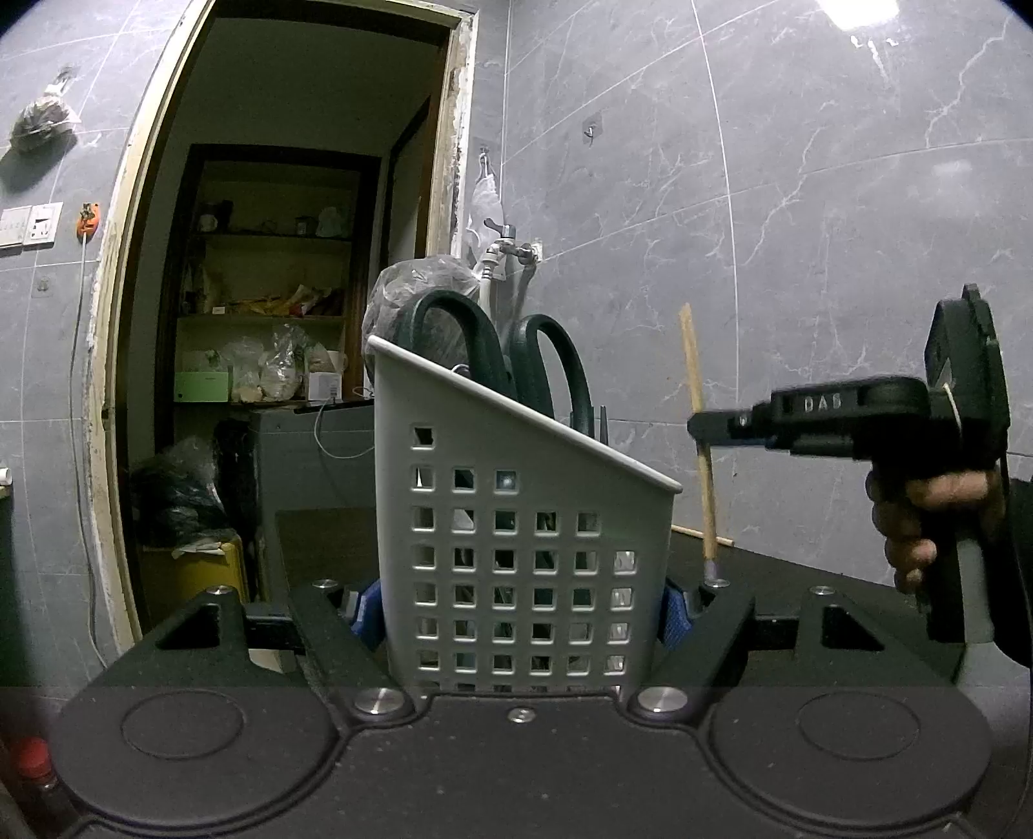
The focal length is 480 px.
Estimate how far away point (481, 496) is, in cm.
11.1
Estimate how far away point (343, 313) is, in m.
2.020
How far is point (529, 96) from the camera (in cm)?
89.3
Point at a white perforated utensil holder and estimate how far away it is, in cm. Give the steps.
Location: (521, 537)
Edges: (377, 518), (672, 504)
Size in pixels = sqrt((672 - 377)^2 + (518 - 504)^2) = 295 px
Real size: about 7.1 cm
Distance = focal length * real size / size in pixels = 480 * 7.1 / 295 = 11.6 cm
